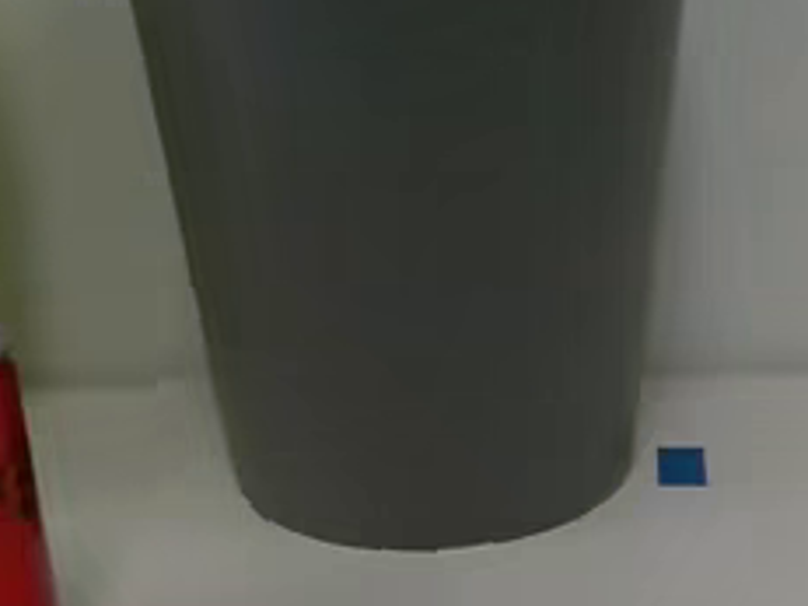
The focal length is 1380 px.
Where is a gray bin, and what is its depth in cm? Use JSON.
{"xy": [417, 159], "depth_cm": 41.5}
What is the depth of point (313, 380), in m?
0.459
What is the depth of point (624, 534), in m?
0.486
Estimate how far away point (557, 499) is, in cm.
48.7
